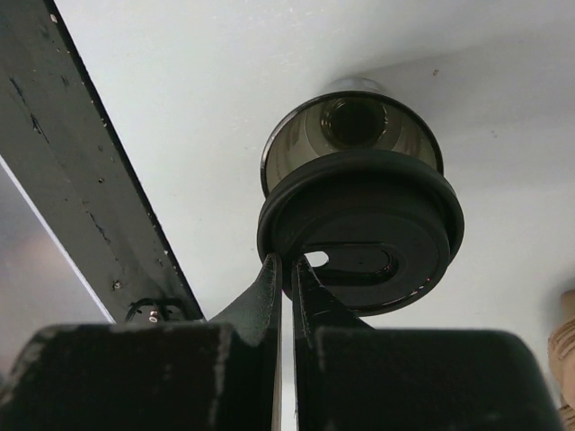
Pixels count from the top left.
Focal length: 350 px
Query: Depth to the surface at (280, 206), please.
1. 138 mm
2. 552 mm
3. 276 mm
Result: 1
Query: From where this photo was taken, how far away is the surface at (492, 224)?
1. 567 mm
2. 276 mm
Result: 2
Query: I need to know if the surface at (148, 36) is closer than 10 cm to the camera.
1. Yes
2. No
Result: 2
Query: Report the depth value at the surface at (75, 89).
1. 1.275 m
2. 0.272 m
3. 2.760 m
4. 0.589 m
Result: 2
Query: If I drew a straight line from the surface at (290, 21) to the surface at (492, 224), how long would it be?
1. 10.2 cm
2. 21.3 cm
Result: 2
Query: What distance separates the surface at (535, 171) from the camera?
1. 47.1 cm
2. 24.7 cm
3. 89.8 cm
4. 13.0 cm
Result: 2
